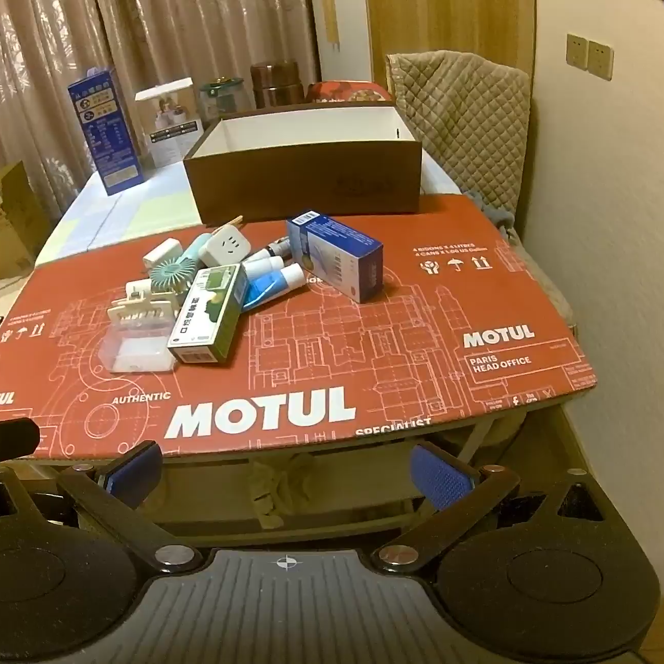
Whats the length of the blue box near (336, 252)
Give it in centimetres.
Answer: around 12.9 cm
How far away does the blue box near (336, 252) sit from the point where this was shot in centimetres?
Answer: around 38.8 cm
Could you estimate how far the tube near (274, 284) is from the camera in centimetres?
Answer: around 42.2 cm
Any idea how far the tube near (274, 284) is from the green box near (209, 316) in centimetres?
Answer: around 8.8 cm
